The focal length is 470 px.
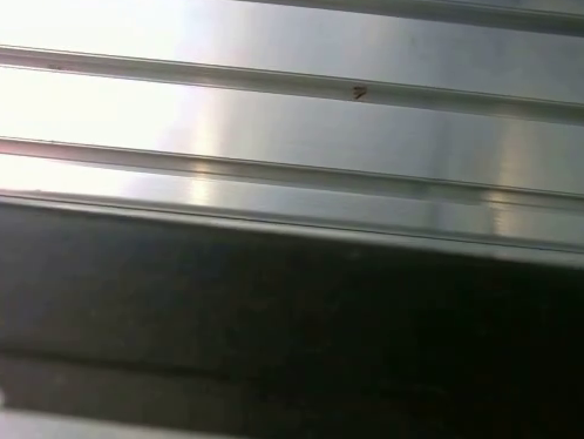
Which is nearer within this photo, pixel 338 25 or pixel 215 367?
pixel 215 367

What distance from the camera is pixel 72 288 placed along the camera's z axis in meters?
0.19

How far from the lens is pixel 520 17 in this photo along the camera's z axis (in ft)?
0.68

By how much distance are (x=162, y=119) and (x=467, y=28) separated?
142mm

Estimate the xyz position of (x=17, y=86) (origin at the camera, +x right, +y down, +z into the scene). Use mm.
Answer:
(-118, -57, 209)

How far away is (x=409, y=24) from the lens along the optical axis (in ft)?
0.69

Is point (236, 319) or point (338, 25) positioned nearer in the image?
point (236, 319)

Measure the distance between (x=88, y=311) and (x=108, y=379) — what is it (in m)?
0.03

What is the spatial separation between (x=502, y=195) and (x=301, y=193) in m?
0.09

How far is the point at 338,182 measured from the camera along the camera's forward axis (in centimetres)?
20.4

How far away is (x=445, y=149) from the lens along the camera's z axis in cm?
20.3

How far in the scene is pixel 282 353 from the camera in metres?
0.18

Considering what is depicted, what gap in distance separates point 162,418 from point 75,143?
4.73 inches

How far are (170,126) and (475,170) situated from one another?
13.5 cm

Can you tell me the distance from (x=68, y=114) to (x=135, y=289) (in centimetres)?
8.2

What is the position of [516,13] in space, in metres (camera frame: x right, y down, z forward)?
(0.102, -0.093, 0.207)

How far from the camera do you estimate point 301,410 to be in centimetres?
18.0

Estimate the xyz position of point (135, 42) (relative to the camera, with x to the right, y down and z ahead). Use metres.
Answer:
(-0.068, -0.077, 0.211)

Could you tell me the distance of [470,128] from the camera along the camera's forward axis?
0.20m

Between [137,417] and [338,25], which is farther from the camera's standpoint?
[338,25]

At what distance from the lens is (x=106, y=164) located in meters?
0.21
